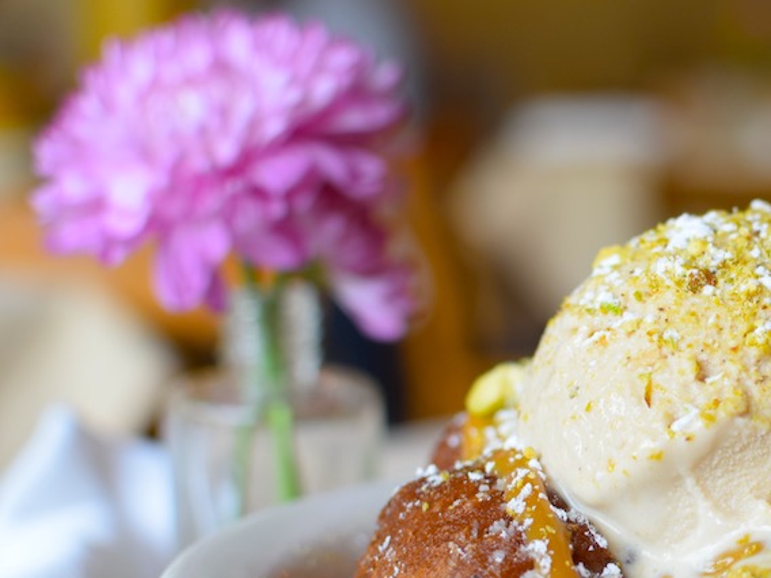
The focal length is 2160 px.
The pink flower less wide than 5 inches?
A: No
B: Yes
B
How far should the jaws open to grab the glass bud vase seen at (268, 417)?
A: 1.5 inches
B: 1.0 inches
A
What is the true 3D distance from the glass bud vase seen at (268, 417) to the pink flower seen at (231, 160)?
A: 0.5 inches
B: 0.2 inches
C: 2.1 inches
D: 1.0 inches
C
